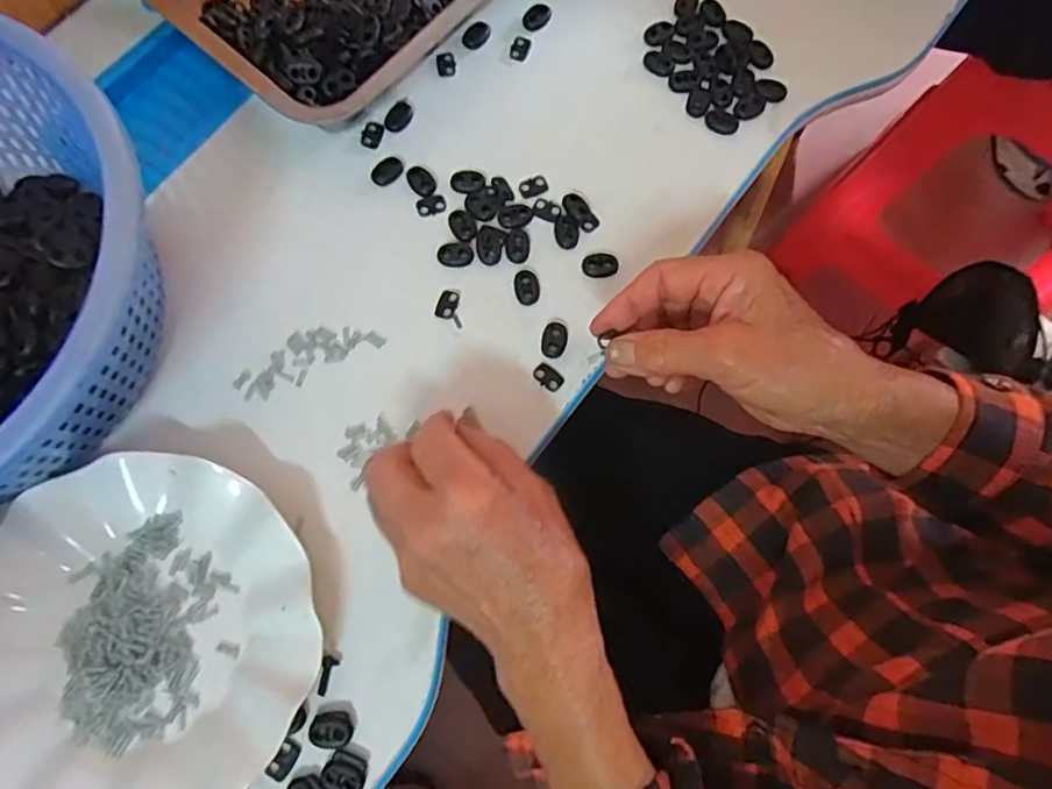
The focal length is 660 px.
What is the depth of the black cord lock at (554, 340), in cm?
38.9
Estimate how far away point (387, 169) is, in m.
0.415
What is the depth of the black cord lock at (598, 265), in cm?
40.0
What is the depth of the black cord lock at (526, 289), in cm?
39.6
